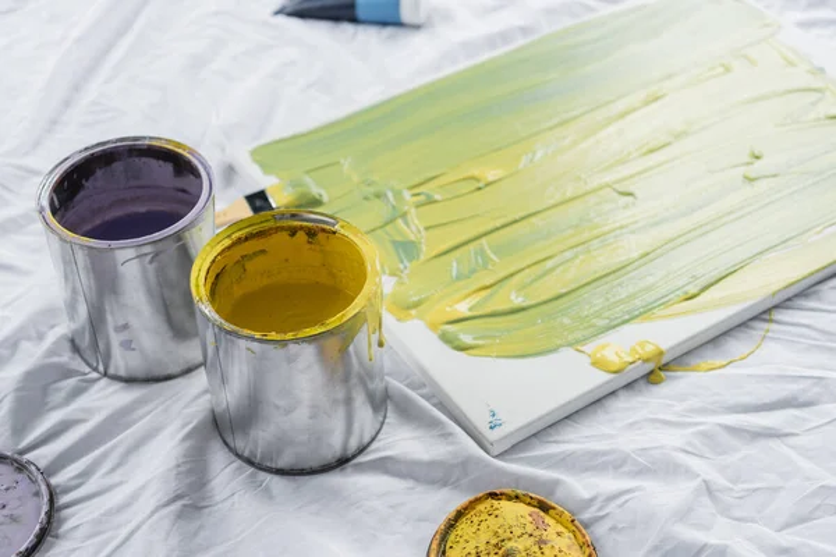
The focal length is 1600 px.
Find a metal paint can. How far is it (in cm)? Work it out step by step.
Pixel: (291, 339)
Edges: (277, 210), (305, 472)
Span in pixels = sqrt((305 - 277)**2 + (472 - 210)**2) = 263 px
True span ~ 15.1 cm
Depth = focal length * true span / span in pixels = 1600 * 15.1 / 263 = 91.9 cm
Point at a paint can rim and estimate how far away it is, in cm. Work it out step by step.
Pixel: (276, 224)
Edges: (191, 273), (379, 266)
Span in pixels = sqrt((379 - 191)**2 + (273 - 266)**2) = 188 px
True span ~ 10.8 cm
Depth = focal length * true span / span in pixels = 1600 * 10.8 / 188 = 91.9 cm
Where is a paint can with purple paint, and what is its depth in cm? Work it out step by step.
Pixel: (130, 251)
Edges: (124, 139), (138, 379)
Span in pixels = sqrt((138 - 124)**2 + (379 - 139)**2) = 240 px
True span ~ 14.5 cm
Depth = focal length * true span / span in pixels = 1600 * 14.5 / 240 = 96.7 cm
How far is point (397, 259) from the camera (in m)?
1.036
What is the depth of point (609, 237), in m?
1.050
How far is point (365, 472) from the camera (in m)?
0.935
